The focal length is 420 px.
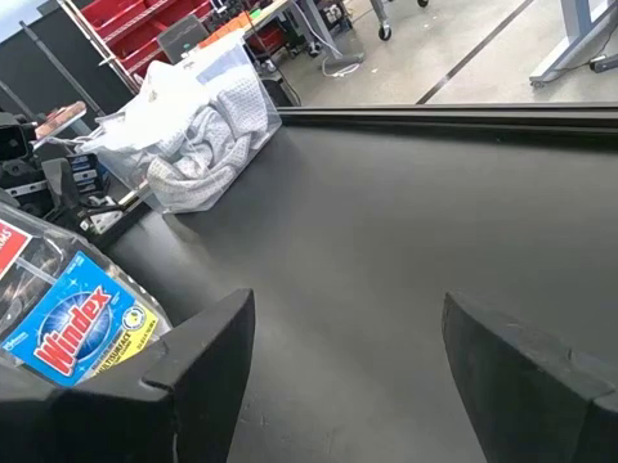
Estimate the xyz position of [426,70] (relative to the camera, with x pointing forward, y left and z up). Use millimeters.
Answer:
(2752, -782, 1072)

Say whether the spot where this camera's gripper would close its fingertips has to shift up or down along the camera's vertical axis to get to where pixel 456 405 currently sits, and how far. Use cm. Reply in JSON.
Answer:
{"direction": "down", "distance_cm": 7.1}

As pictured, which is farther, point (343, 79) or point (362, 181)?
point (343, 79)

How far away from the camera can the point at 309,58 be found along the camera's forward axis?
4605mm

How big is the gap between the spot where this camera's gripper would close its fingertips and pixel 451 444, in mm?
136

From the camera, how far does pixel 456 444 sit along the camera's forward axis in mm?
198

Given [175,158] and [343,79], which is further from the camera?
[343,79]

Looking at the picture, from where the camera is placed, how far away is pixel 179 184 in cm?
55.2

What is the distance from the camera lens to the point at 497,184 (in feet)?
1.038

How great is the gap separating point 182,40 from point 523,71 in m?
2.979

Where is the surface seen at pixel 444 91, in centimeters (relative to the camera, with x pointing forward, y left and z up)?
(240.4, -78.8, 81.0)

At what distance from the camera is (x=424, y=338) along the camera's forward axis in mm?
250

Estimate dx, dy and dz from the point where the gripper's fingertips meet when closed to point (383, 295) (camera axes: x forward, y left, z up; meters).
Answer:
(0.187, -0.041, -0.026)

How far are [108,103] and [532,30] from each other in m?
4.588

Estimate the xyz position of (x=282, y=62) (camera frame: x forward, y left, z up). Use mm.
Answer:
(5066, 319, 2058)

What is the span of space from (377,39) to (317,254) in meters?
3.920

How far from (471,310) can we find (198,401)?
0.196ft

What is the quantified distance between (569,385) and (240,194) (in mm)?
516

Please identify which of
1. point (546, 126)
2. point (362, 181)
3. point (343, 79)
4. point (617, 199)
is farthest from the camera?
point (343, 79)

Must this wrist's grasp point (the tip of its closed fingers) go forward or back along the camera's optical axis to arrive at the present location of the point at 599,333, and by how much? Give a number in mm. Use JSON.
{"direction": "forward", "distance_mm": 97}

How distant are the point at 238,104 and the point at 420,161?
31.3 centimetres

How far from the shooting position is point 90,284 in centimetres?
31.7

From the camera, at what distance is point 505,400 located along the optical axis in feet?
0.255

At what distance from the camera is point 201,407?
0.218ft

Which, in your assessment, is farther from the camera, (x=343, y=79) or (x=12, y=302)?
(x=343, y=79)

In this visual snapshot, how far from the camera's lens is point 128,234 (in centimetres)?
67.6

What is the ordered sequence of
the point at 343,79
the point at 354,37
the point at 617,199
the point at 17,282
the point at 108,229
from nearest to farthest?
the point at 617,199 < the point at 17,282 < the point at 108,229 < the point at 343,79 < the point at 354,37
